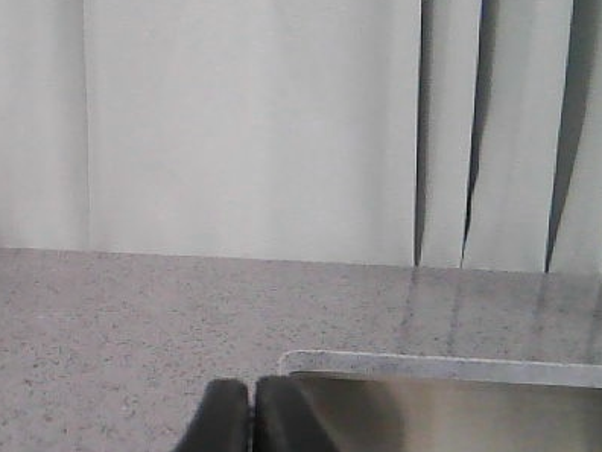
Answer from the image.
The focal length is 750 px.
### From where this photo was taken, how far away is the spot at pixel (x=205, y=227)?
The depth is 24.1 inches.

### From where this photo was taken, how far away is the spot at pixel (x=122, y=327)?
The depth is 18.6 inches.

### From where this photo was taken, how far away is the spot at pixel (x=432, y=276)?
The depth is 24.3 inches.

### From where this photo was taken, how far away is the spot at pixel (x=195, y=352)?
The depth is 17.7 inches.

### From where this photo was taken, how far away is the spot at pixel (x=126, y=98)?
The depth is 22.7 inches.

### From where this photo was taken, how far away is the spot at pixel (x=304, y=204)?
The depth is 24.3 inches.

